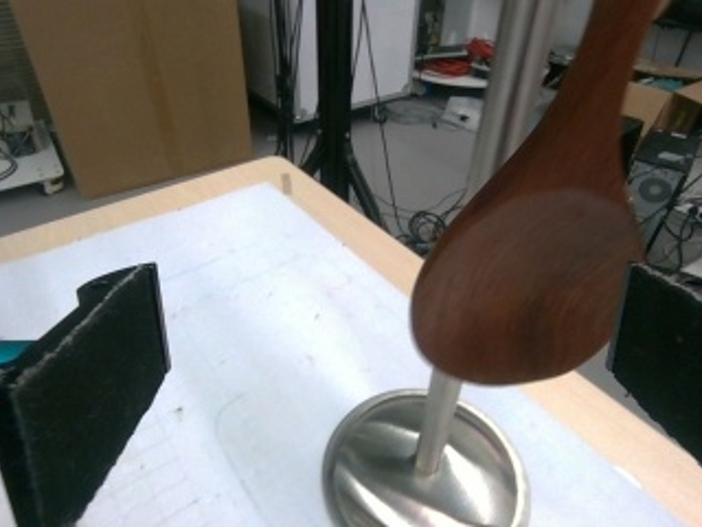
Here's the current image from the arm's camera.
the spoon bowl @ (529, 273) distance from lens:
160 mm
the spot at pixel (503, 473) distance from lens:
347 mm
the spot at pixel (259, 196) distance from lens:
662 mm
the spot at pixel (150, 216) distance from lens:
634 mm
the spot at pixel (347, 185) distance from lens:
1588 mm
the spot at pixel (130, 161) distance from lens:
1874 mm
